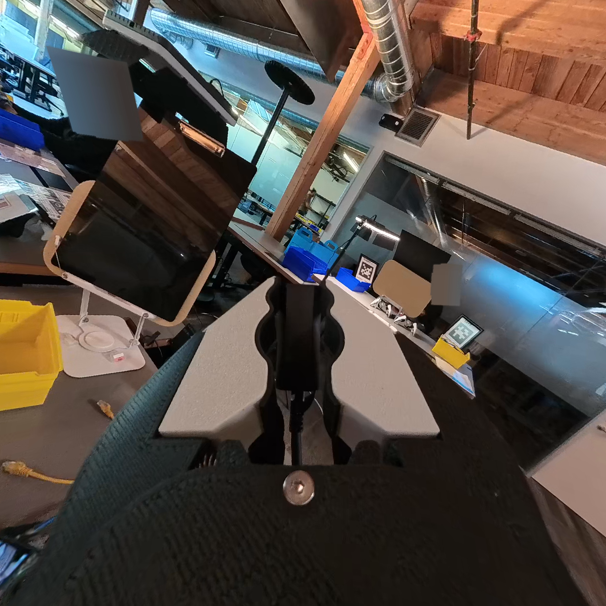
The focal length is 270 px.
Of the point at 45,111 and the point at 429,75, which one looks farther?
the point at 429,75

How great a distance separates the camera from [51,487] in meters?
0.419

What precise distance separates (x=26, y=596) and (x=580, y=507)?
4.668 m

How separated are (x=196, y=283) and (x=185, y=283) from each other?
0.079ft

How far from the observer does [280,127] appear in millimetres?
4739

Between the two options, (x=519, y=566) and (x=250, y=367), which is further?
(x=250, y=367)

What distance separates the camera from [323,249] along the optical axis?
235.1cm

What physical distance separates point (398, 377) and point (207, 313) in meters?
2.498

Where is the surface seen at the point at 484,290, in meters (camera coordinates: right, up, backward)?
(2.274, 0.163, -3.347)

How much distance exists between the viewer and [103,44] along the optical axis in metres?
0.558

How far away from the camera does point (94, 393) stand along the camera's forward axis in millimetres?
577

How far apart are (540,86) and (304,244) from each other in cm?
298.2

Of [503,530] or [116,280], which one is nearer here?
[503,530]

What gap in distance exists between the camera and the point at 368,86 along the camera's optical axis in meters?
2.976

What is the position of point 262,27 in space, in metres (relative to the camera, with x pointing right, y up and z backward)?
(-0.720, 4.865, -4.699)

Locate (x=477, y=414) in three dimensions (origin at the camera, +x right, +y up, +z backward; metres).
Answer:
(0.044, -0.028, -0.068)

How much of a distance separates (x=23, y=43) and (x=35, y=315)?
21.580ft

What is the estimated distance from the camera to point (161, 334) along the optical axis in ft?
2.766

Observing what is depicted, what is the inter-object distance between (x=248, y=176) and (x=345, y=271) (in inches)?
61.76

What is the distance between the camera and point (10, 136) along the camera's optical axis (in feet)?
4.313

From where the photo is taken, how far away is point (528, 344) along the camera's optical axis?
3.107 m

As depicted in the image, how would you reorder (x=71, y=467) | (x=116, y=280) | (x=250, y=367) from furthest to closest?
(x=116, y=280)
(x=71, y=467)
(x=250, y=367)

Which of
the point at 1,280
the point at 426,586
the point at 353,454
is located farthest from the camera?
the point at 1,280
